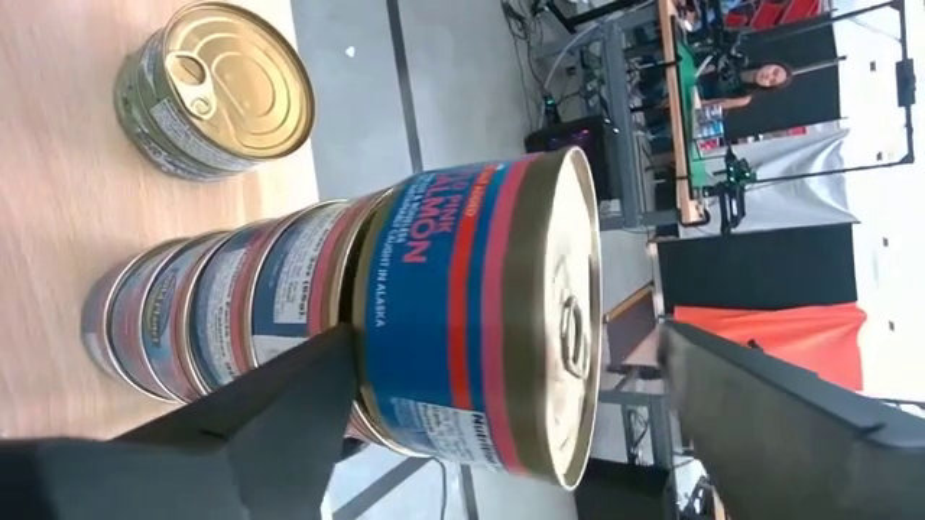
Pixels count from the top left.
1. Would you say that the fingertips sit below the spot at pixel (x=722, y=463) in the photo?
no
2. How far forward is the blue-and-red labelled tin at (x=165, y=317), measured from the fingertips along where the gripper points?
61 mm
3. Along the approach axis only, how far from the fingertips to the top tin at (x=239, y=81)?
171 mm
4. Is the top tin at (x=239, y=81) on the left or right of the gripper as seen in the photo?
left
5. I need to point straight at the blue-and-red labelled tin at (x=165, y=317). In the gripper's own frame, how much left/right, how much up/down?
left by 127 mm, down by 26 mm
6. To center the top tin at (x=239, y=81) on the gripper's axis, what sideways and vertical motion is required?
left by 136 mm, up by 58 mm
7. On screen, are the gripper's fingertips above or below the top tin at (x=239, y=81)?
below
